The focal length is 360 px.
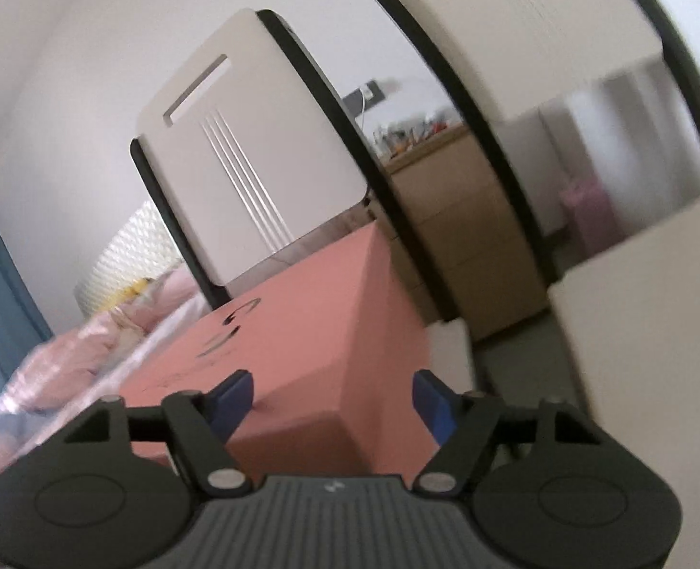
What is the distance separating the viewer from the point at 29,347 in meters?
1.999

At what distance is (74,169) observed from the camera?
1.555 m

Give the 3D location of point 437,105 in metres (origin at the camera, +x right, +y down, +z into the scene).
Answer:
(0.313, -0.629, 1.117)

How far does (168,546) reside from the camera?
36mm

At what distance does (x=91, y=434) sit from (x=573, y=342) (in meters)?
0.324

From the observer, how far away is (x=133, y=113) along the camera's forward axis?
1.349 metres

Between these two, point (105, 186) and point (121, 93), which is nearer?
point (121, 93)

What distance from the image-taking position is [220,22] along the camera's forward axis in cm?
111.4

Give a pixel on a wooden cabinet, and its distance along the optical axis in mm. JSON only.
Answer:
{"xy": [460, 232], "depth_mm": 865}

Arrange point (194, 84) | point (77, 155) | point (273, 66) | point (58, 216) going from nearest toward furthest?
point (273, 66) → point (194, 84) → point (77, 155) → point (58, 216)

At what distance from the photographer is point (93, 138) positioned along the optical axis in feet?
4.757

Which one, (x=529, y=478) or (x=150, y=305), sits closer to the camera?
(x=529, y=478)

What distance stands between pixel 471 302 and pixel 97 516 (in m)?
0.974

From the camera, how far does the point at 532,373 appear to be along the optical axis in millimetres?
780

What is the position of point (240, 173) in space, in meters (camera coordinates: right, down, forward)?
(-0.150, -0.155, 0.461)

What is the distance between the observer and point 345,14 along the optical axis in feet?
3.410

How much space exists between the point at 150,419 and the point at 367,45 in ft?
4.425

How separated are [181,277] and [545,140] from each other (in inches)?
53.32
